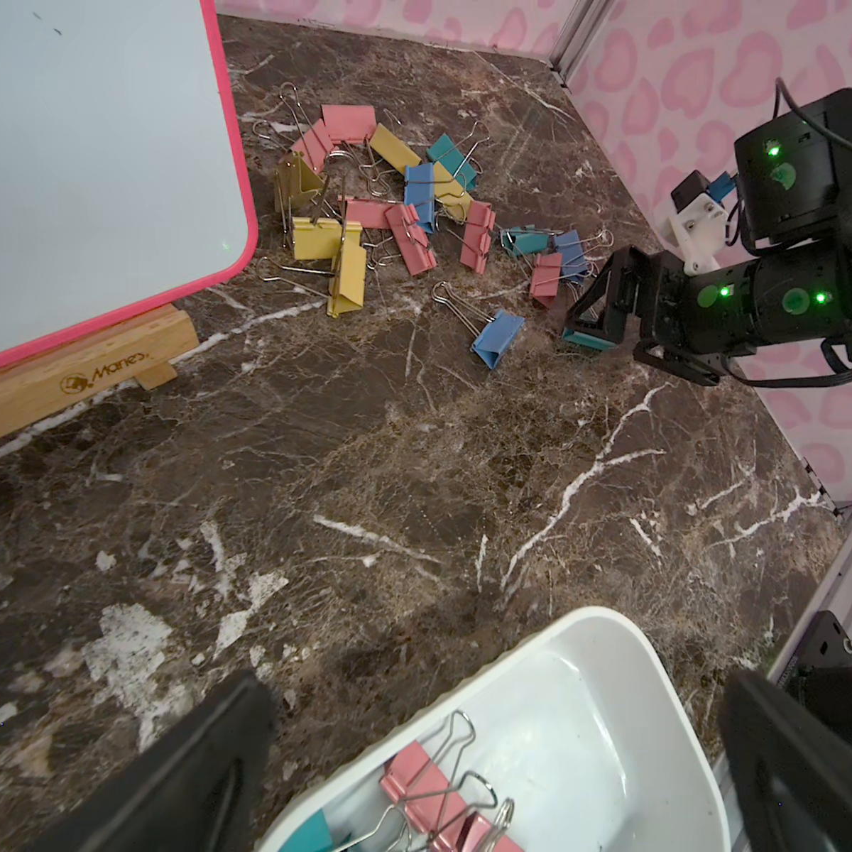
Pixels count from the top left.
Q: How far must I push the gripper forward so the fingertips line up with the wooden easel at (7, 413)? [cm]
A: 11.8 centimeters.
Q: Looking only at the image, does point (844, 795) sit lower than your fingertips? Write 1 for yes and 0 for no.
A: 1.
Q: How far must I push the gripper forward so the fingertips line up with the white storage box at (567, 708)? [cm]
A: 14.1 centimeters.
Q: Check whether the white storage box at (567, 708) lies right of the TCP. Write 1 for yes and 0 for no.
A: 1
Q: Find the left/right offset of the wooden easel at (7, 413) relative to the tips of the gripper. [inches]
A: 8.1 inches left.
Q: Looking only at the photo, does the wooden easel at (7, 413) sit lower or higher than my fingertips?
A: Higher.
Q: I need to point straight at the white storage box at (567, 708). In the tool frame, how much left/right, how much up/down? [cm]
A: 4.7 centimeters right and 21.4 centimeters down.
